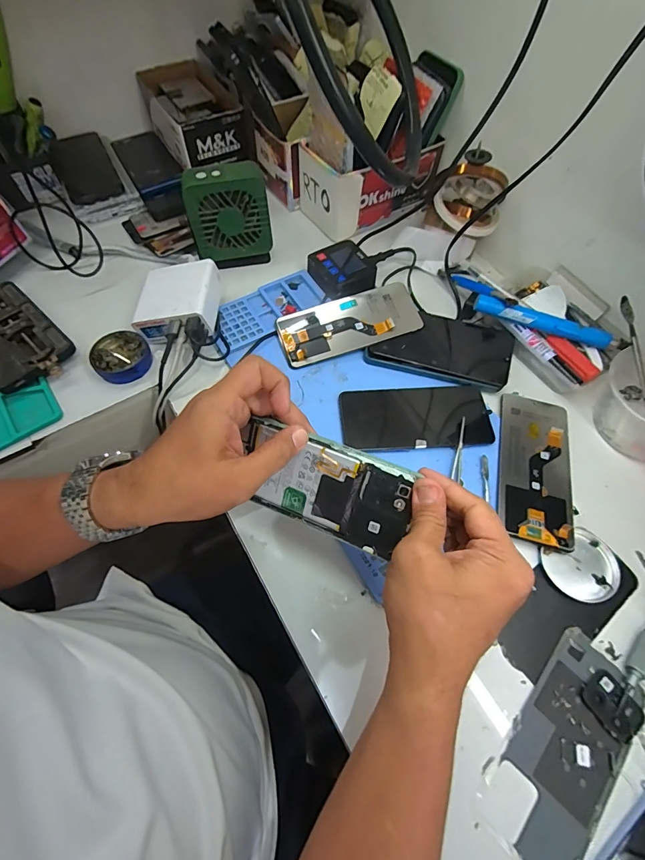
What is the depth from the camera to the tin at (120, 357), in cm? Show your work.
Opposite edges: (89, 357), (152, 357)
Real span across the line of sight: about 7.4 cm
Span in the image = 152 - 89 = 63 px
Focal length: about 380 px
Depth = focal length * real span / span in the image = 380 * 7.4 / 63 = 44.6 cm
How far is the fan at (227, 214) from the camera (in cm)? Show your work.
Opposite edges: (219, 163), (234, 267)
Real span across the line of sight: about 13.2 cm
Span in the image = sqrt((234 - 219)^2 + (267 - 163)^2) = 105 px
Depth = focal length * real span / span in the image = 380 * 13.2 / 105 = 47.8 cm
